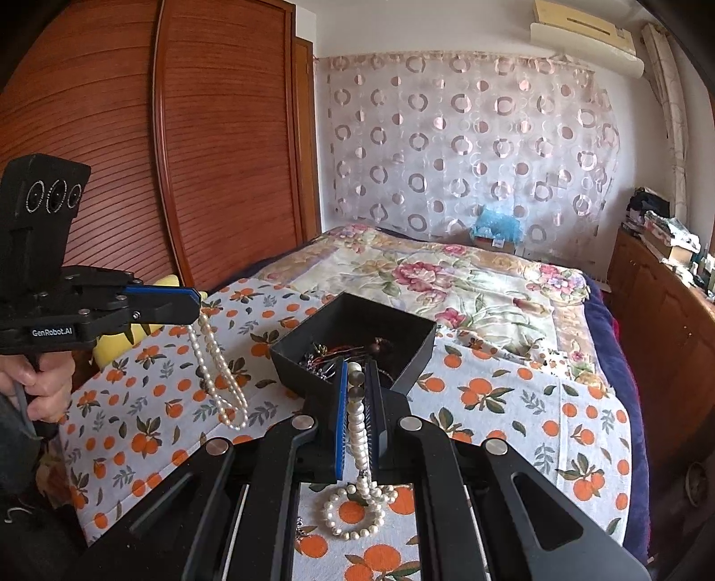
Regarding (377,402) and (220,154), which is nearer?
(377,402)

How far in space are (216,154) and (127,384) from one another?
917 mm

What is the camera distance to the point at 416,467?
0.07 meters

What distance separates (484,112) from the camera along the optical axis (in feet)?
4.62

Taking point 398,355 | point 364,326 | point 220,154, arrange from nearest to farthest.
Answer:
point 398,355, point 364,326, point 220,154

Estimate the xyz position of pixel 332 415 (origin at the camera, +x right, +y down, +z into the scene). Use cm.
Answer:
(-0.8, 3.7, 8.3)

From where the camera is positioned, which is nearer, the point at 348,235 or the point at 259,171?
the point at 259,171

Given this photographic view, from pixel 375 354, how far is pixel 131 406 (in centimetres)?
32.6

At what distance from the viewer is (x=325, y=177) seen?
222.0 cm

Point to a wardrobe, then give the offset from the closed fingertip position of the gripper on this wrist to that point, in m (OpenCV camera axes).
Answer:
(179,134), offset (-0.615, -0.616, 0.548)

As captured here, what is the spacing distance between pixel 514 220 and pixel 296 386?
1948mm

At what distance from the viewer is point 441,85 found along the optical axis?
4.686ft

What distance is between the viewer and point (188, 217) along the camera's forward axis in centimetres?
83.3

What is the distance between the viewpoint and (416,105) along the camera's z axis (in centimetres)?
158.9

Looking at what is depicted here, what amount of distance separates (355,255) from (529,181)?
1376 mm

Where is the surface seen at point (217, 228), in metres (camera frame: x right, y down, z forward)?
(-0.551, -0.291, 0.969)

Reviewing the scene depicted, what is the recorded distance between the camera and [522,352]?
0.69 meters

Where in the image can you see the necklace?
[223,369]

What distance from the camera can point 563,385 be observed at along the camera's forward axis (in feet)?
0.82
